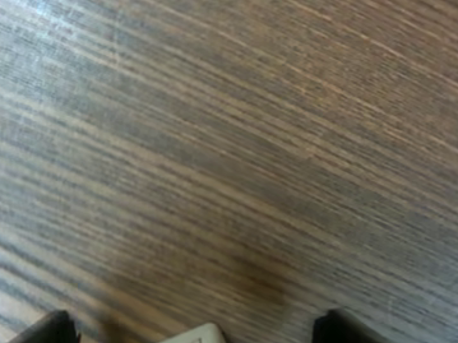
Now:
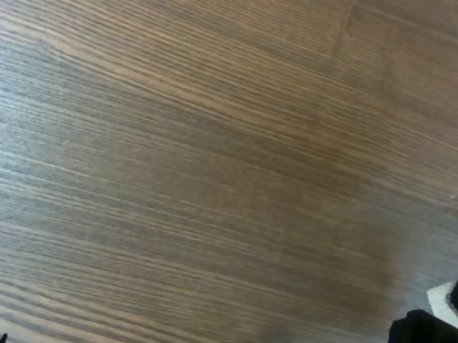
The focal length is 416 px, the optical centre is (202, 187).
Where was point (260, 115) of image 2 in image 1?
out of view
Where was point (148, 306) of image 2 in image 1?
[10, 202]
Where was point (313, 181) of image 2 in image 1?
out of view
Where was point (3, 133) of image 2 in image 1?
out of view
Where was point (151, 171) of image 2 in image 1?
out of view
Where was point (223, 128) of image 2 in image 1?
out of view
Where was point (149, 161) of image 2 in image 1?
out of view
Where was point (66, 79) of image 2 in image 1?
out of view
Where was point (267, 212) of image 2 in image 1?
[305, 43]
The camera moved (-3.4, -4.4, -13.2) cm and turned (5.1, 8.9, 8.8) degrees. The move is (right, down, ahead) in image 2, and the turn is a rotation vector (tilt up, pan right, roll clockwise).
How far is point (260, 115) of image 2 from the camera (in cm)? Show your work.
Same point in image 1: out of view, so can't triangulate
Estimated depth ≈ 24.5 cm
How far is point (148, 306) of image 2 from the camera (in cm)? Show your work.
Same point in image 1: (10, 202)
Lens distortion: small
With the camera's turn undone = (10, 202) rotated by (-5.1, -8.9, -8.8) degrees = (-69, 280)
Disparity in x = -69 − 148 = -217 px
Pixels from centre = -69 − 202 = -271 px
Depth = (focal length × move right − pixels from centre × move ahead) ÷ disparity = (416 × (-3.4) − (-271) × (-13.2)) ÷ (-217) = (-1414.4 − 3577.2) ÷ (-217) = -4991.6 ÷ (-217) = 23.0 cm
